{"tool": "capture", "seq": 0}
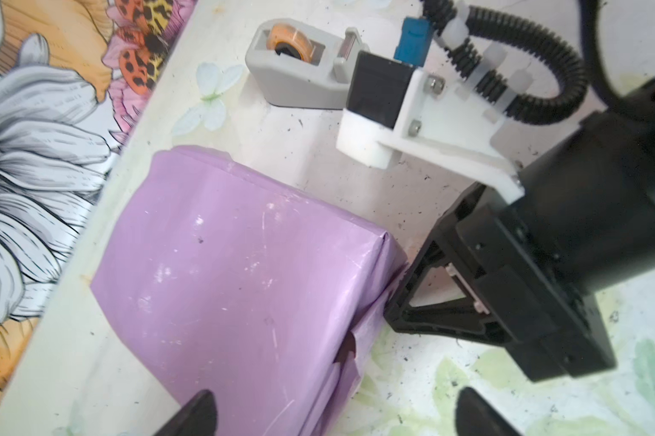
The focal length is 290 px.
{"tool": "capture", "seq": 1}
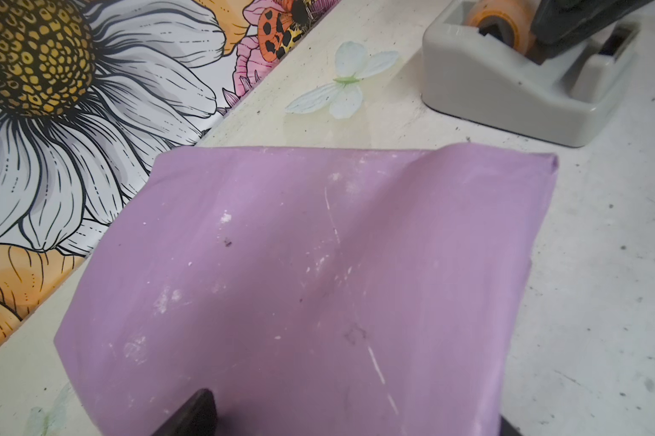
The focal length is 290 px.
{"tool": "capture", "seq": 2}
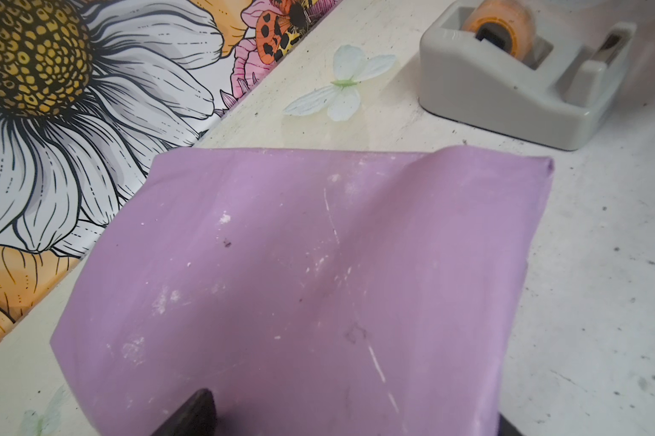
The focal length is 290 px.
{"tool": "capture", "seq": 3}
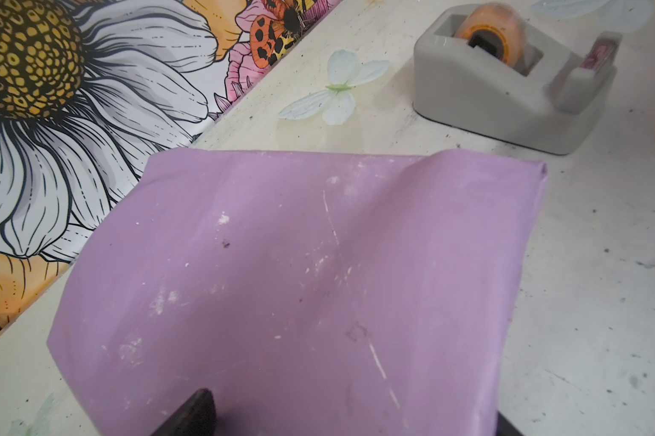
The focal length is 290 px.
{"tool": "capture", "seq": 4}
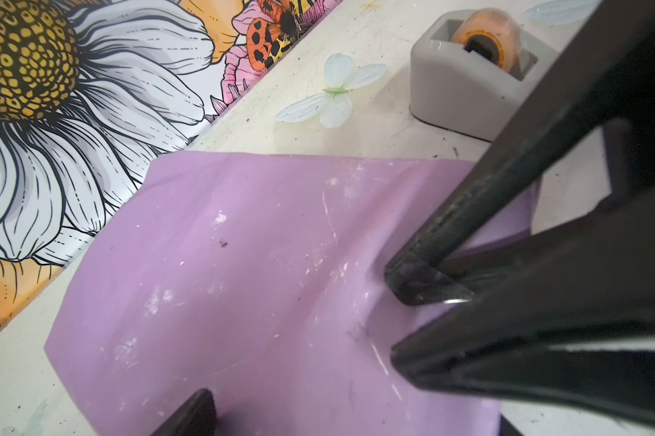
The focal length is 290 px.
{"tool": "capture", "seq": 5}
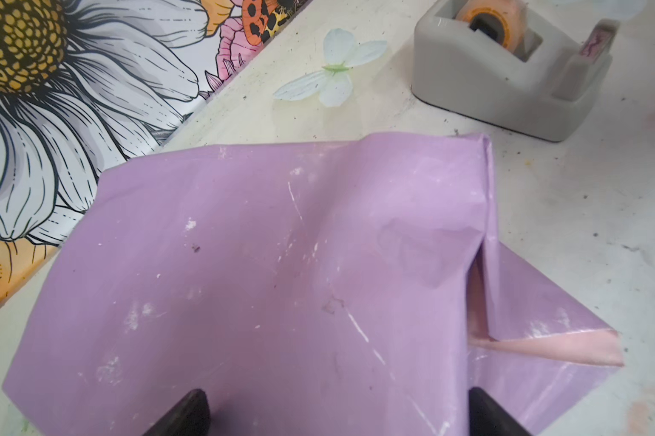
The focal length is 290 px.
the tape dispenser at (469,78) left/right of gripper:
Right.
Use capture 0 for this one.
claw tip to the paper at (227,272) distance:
11.3 centimeters.
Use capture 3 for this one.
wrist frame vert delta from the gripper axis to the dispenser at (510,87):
Up by 8.9 centimeters.
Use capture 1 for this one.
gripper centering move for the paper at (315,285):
Left by 0.7 centimeters, up by 3.1 centimeters.
